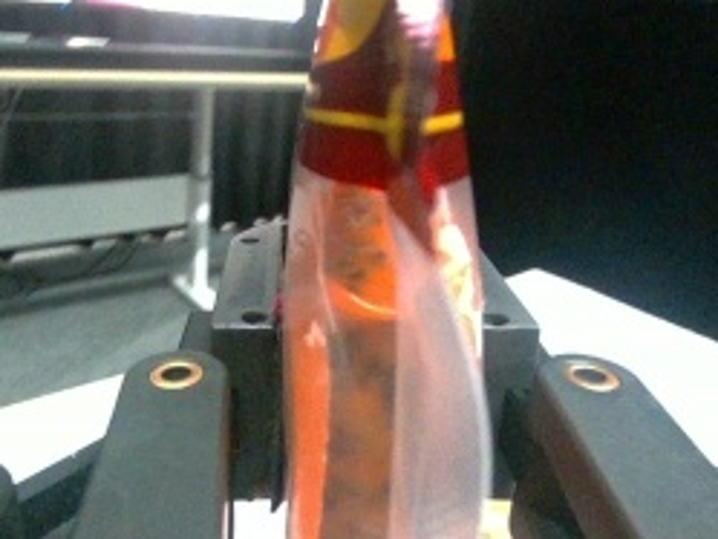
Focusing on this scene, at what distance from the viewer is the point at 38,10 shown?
1.524 m

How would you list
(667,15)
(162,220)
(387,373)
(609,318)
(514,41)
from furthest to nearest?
(162,220) > (514,41) > (667,15) > (609,318) > (387,373)

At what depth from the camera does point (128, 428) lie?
63 millimetres

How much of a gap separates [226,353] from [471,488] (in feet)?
0.109

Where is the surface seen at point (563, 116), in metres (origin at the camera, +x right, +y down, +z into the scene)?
(0.419, -0.319, 1.350)

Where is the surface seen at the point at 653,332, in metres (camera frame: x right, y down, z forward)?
(0.273, 0.059, 0.622)

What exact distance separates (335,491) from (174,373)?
2.3cm

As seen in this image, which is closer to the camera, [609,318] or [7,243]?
[609,318]

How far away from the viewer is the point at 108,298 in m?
1.872

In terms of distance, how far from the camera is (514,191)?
1.456 meters

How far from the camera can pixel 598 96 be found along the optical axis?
1.292 meters

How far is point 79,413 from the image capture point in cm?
38.7

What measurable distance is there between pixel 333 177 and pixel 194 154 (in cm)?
181.2

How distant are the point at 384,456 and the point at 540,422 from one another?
0.059 feet

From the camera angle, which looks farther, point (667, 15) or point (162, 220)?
point (162, 220)

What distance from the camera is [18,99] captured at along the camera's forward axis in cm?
159.1

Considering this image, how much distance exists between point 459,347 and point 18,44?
1.057m

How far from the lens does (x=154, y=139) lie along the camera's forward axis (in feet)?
6.423

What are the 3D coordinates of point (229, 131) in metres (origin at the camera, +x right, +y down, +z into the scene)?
(-0.505, -0.534, 2.367)

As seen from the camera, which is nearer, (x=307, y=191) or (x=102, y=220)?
(x=307, y=191)

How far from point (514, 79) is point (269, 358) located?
145.4 cm

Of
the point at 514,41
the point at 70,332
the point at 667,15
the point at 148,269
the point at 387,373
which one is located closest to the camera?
the point at 387,373

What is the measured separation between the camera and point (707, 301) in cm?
117.8
